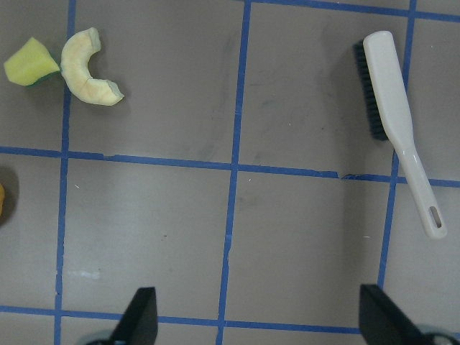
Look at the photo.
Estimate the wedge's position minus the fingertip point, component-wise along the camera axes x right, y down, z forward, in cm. (-28.0, -20.2, 27.8)
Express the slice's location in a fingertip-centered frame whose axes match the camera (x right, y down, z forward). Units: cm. (-22.4, -19.7, 28.4)
